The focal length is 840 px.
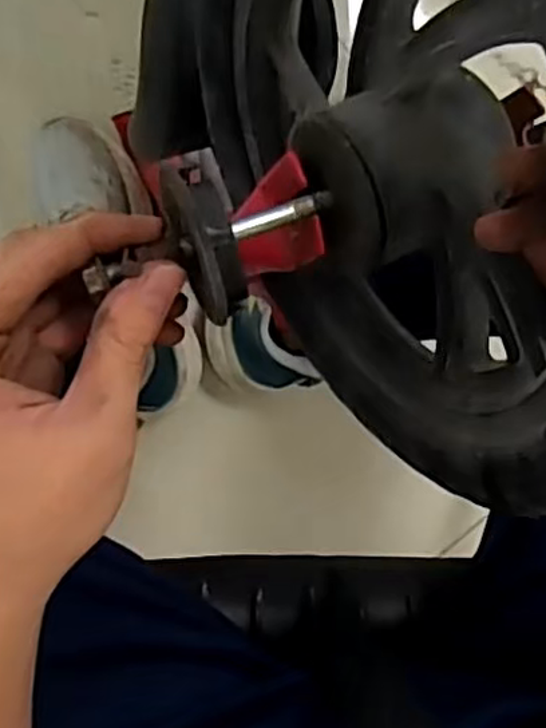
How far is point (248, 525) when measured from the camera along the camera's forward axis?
0.845 metres

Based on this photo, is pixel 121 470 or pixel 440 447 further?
pixel 440 447

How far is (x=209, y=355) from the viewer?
2.608 ft

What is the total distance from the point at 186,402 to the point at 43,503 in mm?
585

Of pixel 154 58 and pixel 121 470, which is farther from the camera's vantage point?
pixel 154 58

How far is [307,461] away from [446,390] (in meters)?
0.521

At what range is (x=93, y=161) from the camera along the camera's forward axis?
739 millimetres

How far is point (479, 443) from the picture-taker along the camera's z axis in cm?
30.3

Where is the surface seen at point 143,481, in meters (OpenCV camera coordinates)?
(-0.127, 0.115, 0.834)

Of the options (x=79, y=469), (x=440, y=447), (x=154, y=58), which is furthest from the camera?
(x=154, y=58)

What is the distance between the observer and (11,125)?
0.808 m

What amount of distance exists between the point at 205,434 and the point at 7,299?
0.595 metres

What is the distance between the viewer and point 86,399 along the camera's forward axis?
0.257 metres

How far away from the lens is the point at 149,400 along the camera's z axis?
744 mm

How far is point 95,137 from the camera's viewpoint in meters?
0.749

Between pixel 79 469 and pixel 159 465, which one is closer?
pixel 79 469

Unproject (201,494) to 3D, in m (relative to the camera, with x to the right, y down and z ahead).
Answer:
(-0.071, 0.130, 0.843)

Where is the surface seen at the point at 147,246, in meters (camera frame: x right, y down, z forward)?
(-0.040, -0.038, 0.270)

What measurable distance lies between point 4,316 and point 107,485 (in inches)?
2.37

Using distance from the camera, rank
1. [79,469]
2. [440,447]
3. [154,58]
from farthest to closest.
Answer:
[154,58] > [440,447] > [79,469]

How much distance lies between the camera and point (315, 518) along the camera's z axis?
2.744 feet

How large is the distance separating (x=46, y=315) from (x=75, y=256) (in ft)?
0.118

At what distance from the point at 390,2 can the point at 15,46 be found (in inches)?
24.86
